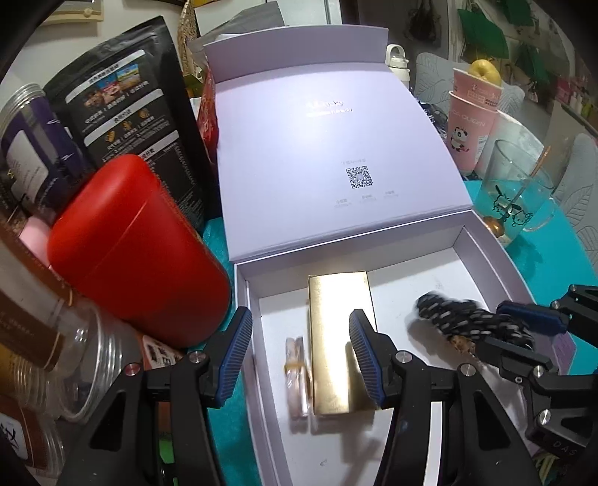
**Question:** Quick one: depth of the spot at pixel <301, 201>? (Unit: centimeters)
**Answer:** 16.9 centimeters

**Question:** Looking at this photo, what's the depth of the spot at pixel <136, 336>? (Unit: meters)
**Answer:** 0.115 meters

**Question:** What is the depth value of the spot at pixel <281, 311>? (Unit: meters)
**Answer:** 0.193 meters

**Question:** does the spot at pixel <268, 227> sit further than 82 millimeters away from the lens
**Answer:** Yes

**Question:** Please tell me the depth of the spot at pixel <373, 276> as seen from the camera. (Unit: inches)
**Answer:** 7.9 inches

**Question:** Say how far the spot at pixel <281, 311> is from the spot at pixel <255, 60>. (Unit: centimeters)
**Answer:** 27.5 centimeters

